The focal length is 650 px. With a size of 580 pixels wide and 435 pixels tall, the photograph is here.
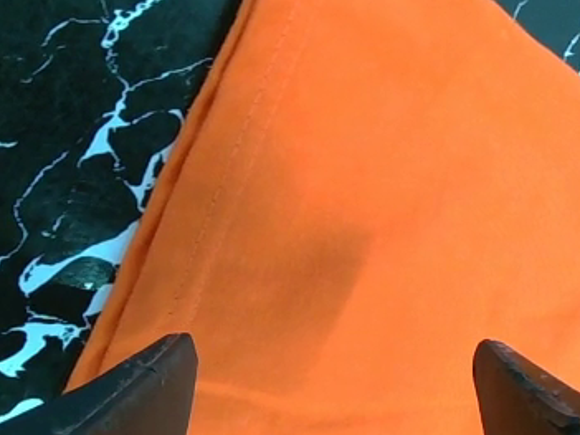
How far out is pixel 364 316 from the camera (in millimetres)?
196

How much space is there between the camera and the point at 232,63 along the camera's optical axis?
170mm

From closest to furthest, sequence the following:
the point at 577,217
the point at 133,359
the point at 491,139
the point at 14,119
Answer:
1. the point at 133,359
2. the point at 14,119
3. the point at 491,139
4. the point at 577,217

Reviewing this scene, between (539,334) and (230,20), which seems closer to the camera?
(230,20)

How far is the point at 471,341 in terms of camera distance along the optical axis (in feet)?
0.713

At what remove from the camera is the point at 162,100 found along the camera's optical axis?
0.164 meters

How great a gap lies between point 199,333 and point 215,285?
0.013 m

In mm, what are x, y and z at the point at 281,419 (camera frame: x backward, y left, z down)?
(-184, 2, 59)

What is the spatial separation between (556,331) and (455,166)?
83 millimetres

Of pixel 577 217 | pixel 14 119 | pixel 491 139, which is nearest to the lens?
pixel 14 119

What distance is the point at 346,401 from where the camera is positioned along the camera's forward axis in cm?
19.4

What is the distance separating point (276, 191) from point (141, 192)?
37 millimetres

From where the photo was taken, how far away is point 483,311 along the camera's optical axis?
0.219 metres

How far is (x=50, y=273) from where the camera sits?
15.4 centimetres

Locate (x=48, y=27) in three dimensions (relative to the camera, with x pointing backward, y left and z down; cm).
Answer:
(-15.2, 5.3, -4.2)

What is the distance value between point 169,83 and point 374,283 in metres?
0.083

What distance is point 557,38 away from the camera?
22.8cm

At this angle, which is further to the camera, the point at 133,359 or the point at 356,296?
the point at 356,296

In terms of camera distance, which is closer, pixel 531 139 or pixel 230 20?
pixel 230 20

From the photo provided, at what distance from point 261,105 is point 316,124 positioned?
18 millimetres

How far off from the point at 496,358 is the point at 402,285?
0.237 feet

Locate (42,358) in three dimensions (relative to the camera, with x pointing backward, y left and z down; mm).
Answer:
(-154, 58, 33)

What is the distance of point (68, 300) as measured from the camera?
0.512 ft
